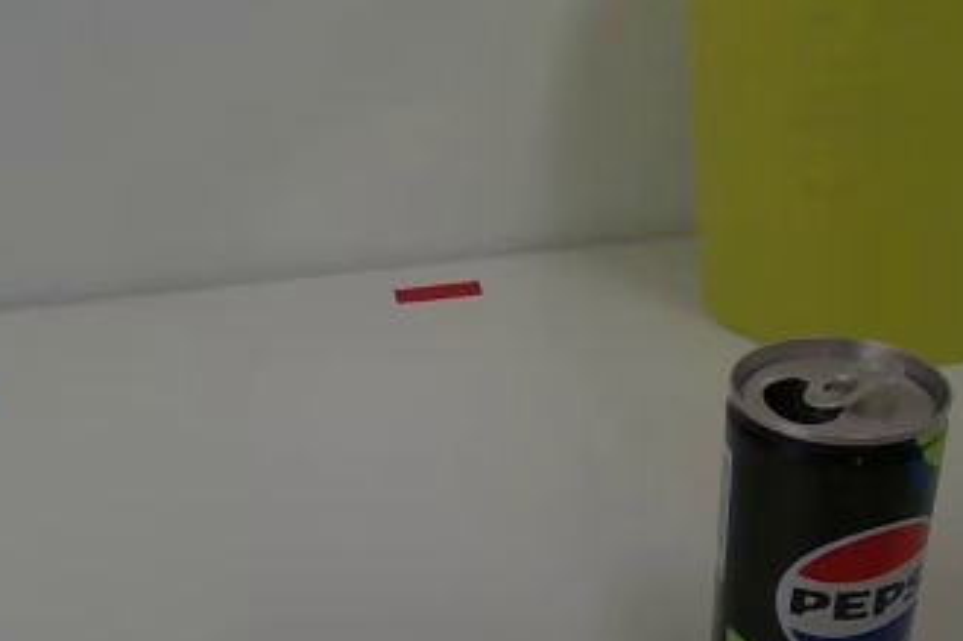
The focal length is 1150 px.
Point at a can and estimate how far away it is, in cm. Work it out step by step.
Location: (829, 540)
Opposite edges: (723, 538), (922, 551)
Span in the image = sqrt((922 - 723)^2 + (551 - 538)^2) = 199 px
Actual span ≈ 4.8 cm
Distance = focal length * actual span / span in the image = 1150 * 4.8 / 199 = 27.7 cm
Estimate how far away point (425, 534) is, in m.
0.429
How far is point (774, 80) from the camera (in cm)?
46.1
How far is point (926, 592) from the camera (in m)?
0.371
